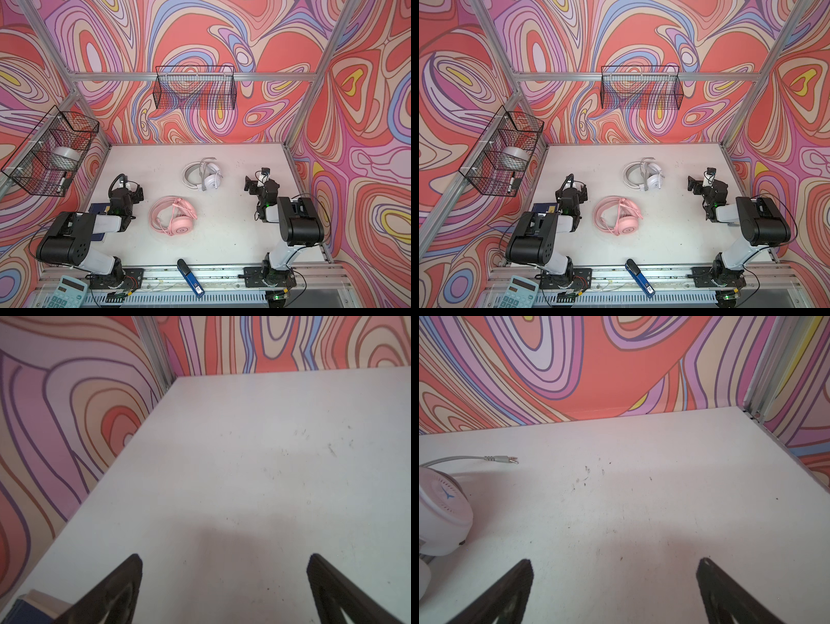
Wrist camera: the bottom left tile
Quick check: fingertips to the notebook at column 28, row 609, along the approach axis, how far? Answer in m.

around 0.022 m

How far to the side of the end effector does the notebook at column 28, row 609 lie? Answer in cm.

left by 16.8 cm

